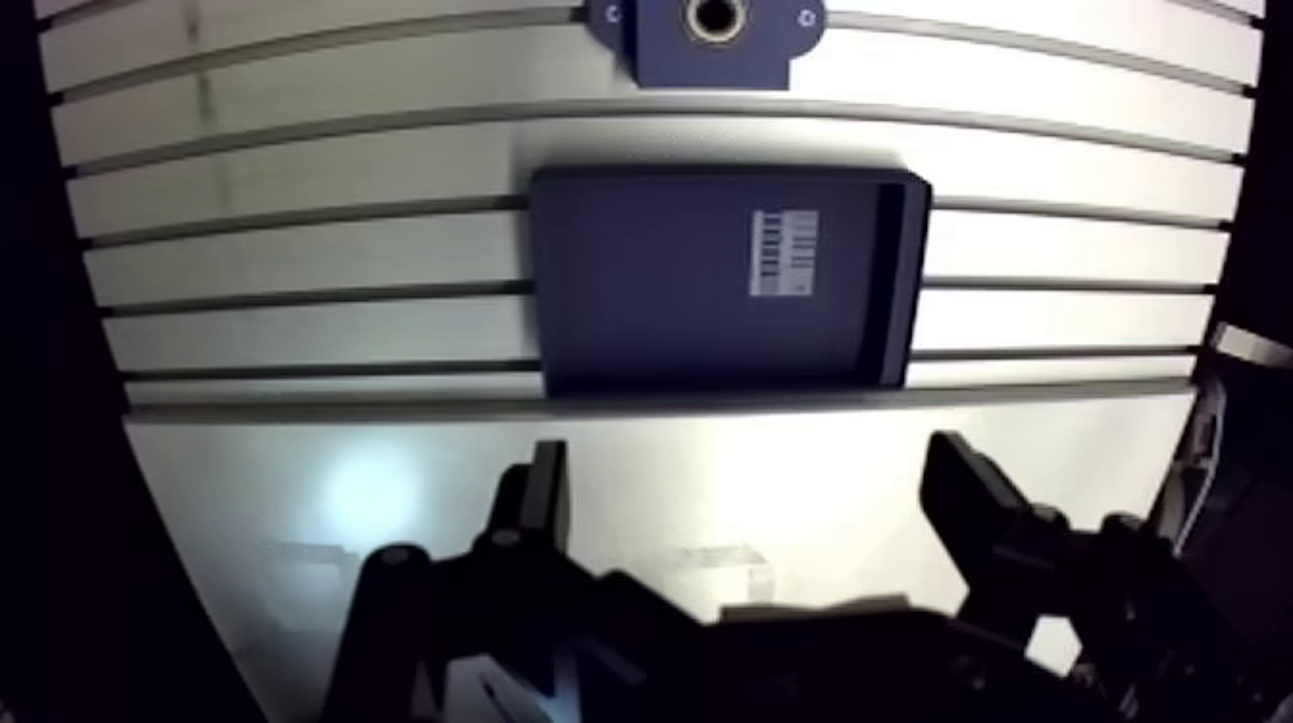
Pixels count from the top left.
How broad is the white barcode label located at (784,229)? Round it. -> Something like 4 centimeters.
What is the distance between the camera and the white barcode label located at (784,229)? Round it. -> 39 centimeters or so.
